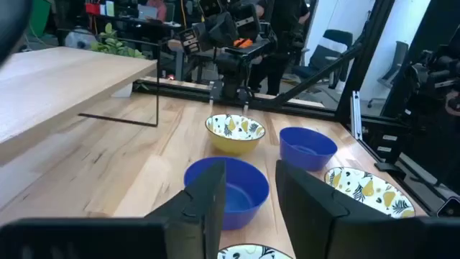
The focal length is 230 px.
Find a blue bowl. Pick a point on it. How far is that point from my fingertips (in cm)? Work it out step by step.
Where the fingertips would meet: at (253, 172), depth ≈ 11.0 cm
Blue bowl: at (312, 144), depth ≈ 54.5 cm
Forward = object depth − fingertip depth = 54.5 − 11.0 = 43.5 cm
Right of the fingertips ≈ 17.9 cm
Down from the fingertips ≈ 1.0 cm
Straight-line distance = √(forward² + right² + down²) = √(43.5² + 17.9² + 1.0²) = 47.0 cm
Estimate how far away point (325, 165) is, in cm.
50.5
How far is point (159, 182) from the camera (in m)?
0.380
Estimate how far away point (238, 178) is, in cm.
38.5
